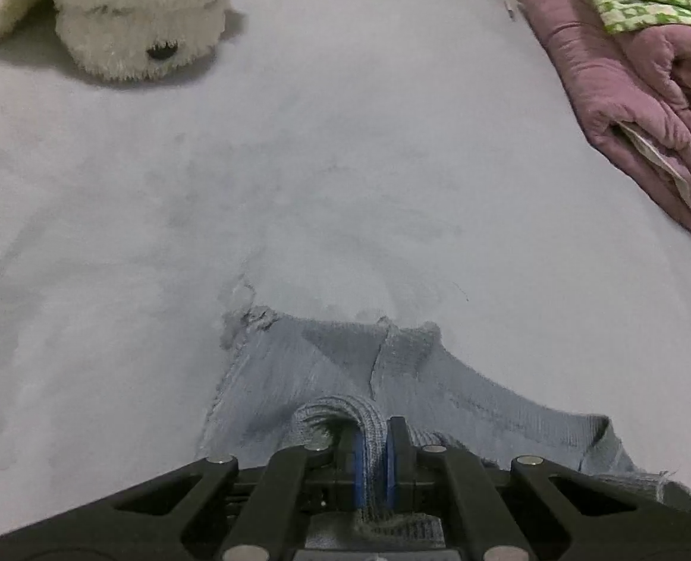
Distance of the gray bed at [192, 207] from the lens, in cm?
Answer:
Looks like 22.4 centimeters.
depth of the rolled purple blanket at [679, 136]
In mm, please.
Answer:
Estimated at 554 millimeters.
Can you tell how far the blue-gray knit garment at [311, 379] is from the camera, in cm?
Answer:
Depth: 18.5 centimeters.
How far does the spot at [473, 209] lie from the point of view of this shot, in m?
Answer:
It's 0.337 meters away.
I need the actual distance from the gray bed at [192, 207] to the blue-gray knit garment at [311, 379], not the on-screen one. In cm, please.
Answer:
Straight line: 11.2 centimeters.
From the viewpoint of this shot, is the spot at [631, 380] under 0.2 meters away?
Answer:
No
